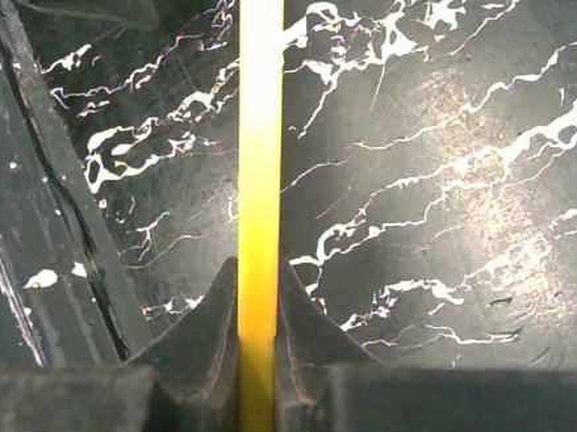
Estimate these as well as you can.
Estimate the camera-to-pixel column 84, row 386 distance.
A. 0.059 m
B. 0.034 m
B
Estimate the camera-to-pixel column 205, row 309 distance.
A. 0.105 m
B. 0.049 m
A
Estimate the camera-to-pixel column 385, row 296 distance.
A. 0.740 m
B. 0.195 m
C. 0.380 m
C
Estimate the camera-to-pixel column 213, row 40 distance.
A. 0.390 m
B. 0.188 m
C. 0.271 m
A
